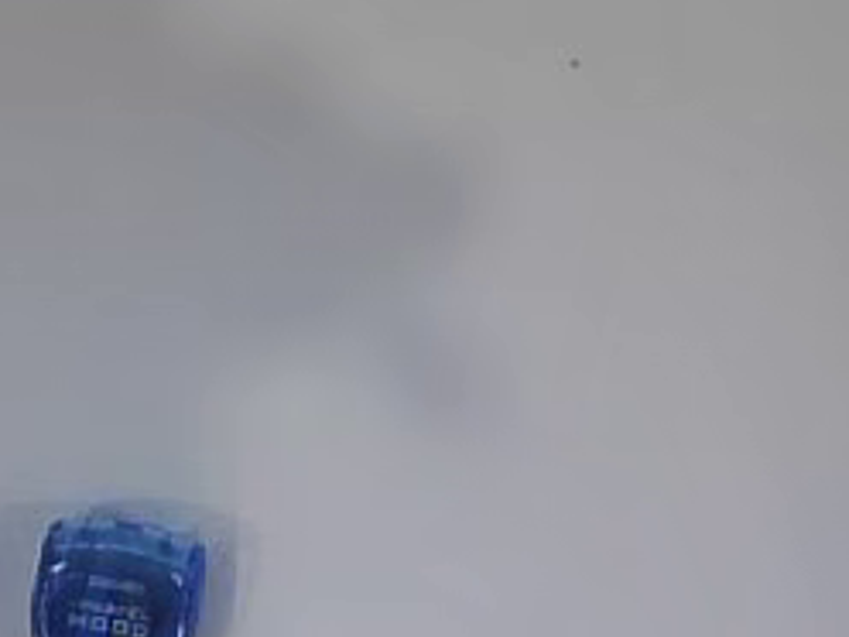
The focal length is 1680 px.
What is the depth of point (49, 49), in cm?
39.8
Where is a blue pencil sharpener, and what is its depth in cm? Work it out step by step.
Location: (121, 604)
Endpoints: (30, 599), (200, 622)
Size in the image = √((200 - 30)² + (622 - 599)²) = 172 px
Physical size ≈ 3.8 cm
Depth = focal length × physical size / size in the image = 1680 × 3.8 / 172 = 37.1 cm
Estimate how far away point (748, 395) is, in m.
0.379
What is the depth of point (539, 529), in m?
0.381
